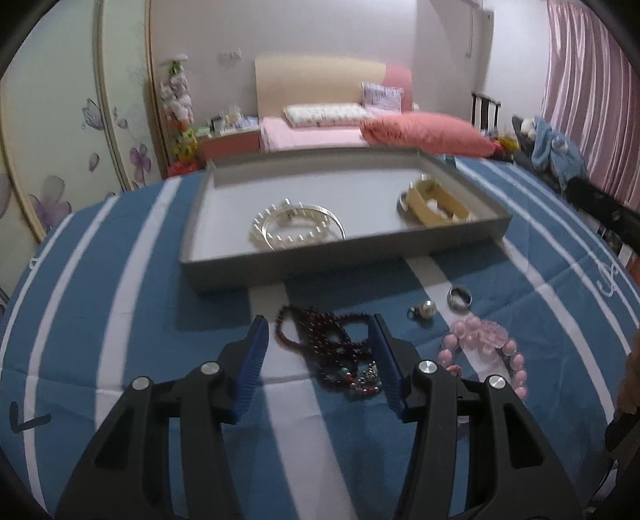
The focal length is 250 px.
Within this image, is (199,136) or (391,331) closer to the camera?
(391,331)

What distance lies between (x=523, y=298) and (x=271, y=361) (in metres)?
0.224

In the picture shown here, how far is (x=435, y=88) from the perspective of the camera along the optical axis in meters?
1.944

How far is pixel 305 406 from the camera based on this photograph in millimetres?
118

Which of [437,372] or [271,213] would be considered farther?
[271,213]

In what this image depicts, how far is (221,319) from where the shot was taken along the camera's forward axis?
0.158 metres

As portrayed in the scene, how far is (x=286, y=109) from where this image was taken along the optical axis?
1.698 meters

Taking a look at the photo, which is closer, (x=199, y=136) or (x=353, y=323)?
(x=353, y=323)

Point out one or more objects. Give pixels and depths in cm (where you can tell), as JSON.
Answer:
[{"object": "pearl ring", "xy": [422, 310]}, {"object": "pink bead bracelet", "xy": [486, 348]}, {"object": "silver ring", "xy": [459, 298]}, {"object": "silver bangle", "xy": [298, 228]}, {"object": "yellow watch", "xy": [434, 200], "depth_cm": 25.4}, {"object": "grey tray", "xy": [280, 266], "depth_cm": 17.1}]

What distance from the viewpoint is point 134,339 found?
0.138 m

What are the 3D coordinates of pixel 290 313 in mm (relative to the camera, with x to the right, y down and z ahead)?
(-20, 35, 164)

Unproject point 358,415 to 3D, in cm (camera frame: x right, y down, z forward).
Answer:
(2.1, 8.5, 11.5)

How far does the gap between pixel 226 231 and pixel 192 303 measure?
87 millimetres

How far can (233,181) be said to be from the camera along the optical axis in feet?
0.985

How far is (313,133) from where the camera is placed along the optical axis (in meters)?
1.466

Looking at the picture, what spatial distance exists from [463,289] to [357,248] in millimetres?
95

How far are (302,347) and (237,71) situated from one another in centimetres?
219.4

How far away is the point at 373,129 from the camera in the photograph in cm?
132.5
